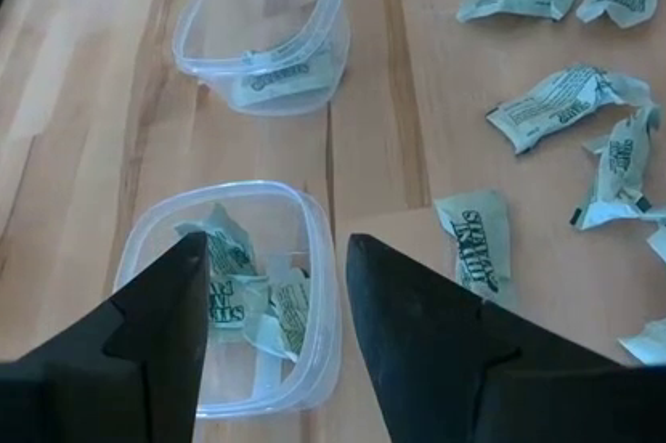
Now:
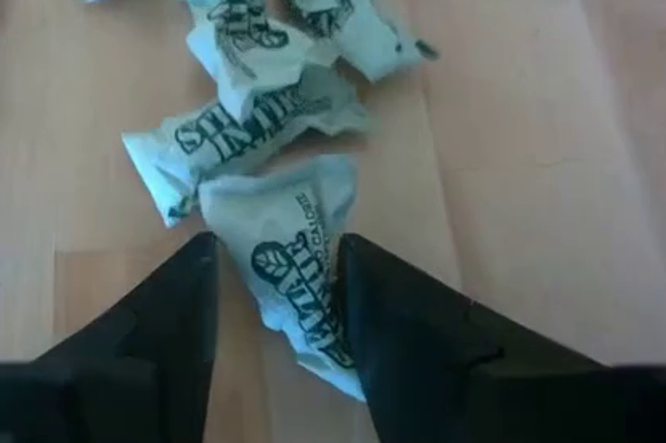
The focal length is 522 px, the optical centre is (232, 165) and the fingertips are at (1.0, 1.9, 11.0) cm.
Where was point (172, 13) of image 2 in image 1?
[643, 229]
